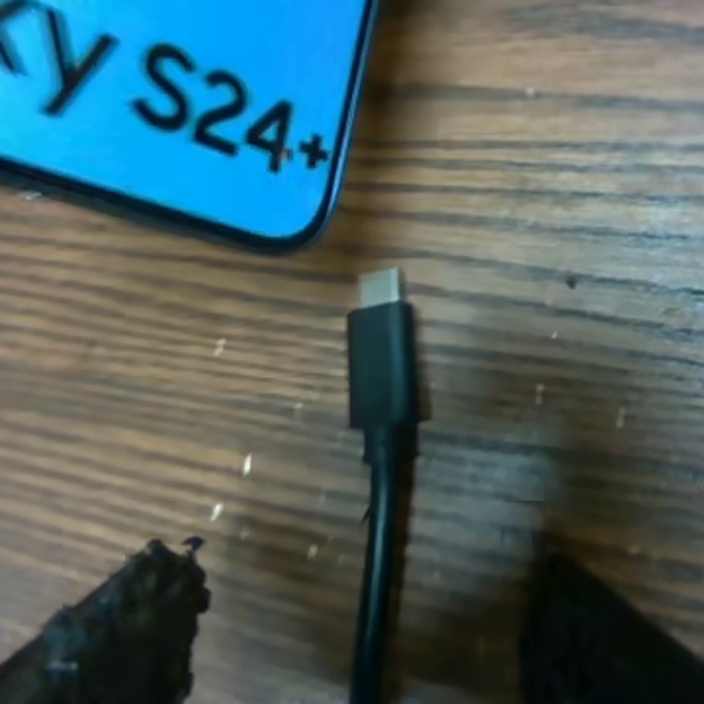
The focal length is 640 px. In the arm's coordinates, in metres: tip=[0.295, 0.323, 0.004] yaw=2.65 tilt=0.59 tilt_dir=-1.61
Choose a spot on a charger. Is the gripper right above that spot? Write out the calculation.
Charger: pixel (376, 497)
Spot straight below the gripper: (387, 565)
Error right in the picture: about -0.003 m
Error up in the picture: about 0.011 m
Picture right, in the arm's axes = (cos(yaw), sin(yaw)) = (cos(2.65), sin(2.65)) = (-0.882, 0.472)
Picture up, in the arm's axes = (-sin(yaw), cos(yaw)) = (-0.472, -0.882)
Move = error right * picture right + error up * picture up = -0.003 * (-0.882, 0.472) + 0.011 * (-0.472, -0.882) = (-0.003, -0.011) m
Goal = tip + move = (0.295, 0.323) + (-0.003, -0.011) = (0.292, 0.312) m
Length of the move = sqrt((-0.003)^2 + (-0.011)^2) = 0.011 m
Lined up (within 0.02 m)? 0.011 < 0.02, so yes
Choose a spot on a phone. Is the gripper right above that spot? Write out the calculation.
Phone: pixel (45, 81)
Spot straight below the gripper: (387, 565)
Error right in the picture: about -0.019 m
Error up in the picture: about 0.057 m
Picture right, in the arm's axes = (cos(yaw), sin(yaw)) = (cos(2.65), sin(2.65)) = (-0.882, 0.472)
Picture up, in the arm's axes = (-sin(yaw), cos(yaw)) = (-0.472, -0.882)
Move = error right * picture right + error up * picture up = -0.019 * (-0.882, 0.472) + 0.057 * (-0.472, -0.882) = (-0.010, -0.059) m
Goal = tip + move = (0.295, 0.323) + (-0.010, -0.059) = (0.285, 0.264) m
Length of the move = sqrt((-0.010)^2 + (-0.059)^2) = 0.060 m
Lined up (within 0.02 m)? 0.060 >= 0.02, so no
